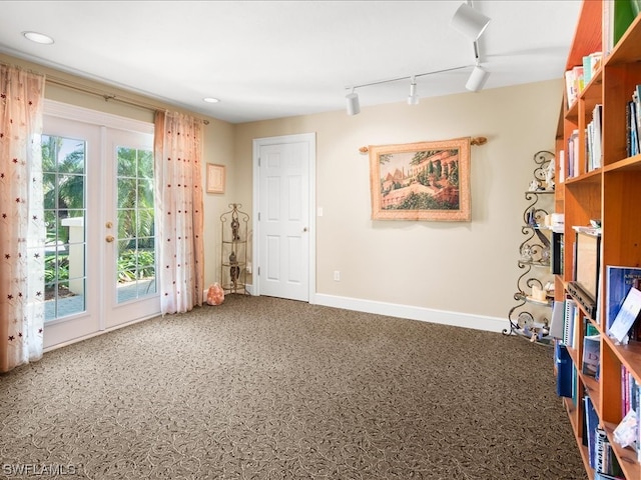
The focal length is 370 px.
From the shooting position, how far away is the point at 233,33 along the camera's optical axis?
2.54m

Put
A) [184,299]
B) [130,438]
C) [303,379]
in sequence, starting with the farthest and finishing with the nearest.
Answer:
1. [184,299]
2. [303,379]
3. [130,438]

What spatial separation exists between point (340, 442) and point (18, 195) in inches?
114

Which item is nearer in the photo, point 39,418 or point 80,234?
point 39,418

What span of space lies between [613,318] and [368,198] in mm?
3222

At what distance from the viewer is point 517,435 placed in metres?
2.00

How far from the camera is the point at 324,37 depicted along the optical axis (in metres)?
2.60

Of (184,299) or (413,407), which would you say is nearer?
(413,407)

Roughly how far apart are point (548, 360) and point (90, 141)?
14.5 feet

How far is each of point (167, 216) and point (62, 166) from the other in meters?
1.08

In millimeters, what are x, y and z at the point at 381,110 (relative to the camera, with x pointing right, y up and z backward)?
(690, 1478, -4254)

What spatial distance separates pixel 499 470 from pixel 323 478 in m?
0.82

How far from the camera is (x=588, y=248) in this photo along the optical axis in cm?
176

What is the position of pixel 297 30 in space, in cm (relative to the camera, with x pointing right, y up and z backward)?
(-15, 140, -250)

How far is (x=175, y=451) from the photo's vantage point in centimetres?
186

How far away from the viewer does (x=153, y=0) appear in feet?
7.06

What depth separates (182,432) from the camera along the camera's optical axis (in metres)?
2.01

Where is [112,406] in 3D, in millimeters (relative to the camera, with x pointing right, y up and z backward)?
(-1263, -1014, -2270)

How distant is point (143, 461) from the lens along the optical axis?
70.1 inches

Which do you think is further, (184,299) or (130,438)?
(184,299)

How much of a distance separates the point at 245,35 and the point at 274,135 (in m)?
2.42

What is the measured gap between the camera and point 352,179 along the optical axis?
4477 millimetres

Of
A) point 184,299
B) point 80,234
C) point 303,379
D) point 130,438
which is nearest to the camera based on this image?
point 130,438
